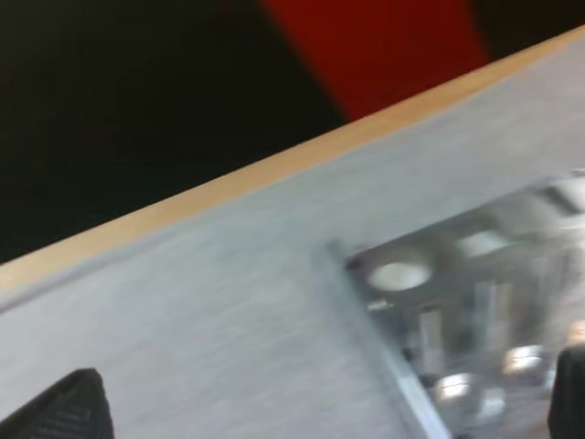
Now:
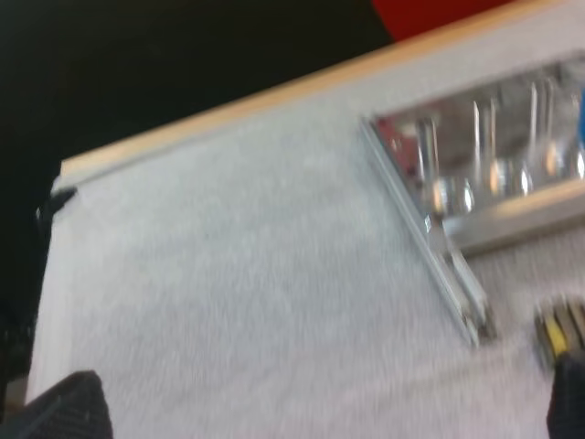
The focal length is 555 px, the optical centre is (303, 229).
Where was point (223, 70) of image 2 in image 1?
[137, 131]
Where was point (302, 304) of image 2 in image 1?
out of view
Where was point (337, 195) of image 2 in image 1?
[301, 355]
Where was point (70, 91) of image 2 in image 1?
out of view
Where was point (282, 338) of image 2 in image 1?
out of view
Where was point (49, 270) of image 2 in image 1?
out of view
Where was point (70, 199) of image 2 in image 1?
out of view
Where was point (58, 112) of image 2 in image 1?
out of view
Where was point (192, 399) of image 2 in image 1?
out of view
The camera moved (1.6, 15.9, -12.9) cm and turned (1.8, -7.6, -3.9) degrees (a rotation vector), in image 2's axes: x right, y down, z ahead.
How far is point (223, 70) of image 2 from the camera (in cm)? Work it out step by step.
In image 1: (137, 131)
Lens distortion: small
Without the rotation = (137, 131) rotated by (-1.8, 7.6, 3.9) degrees = (221, 143)
Shift in y = 143 − 70 = 73 px
Pixels from centre = 143 − 229 = -86 px
Depth = (focal length × move down − pixels from centre × move ahead) / shift = (555 × 15.9 − (-86) × (-12.9)) / 73 = (8824.5 − 1109.4) / 73 = 7715.1 / 73 = 105.7 cm
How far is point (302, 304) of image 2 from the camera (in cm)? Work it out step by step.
In image 1: out of view, so can't triangulate
Depth ≈ 49.5 cm
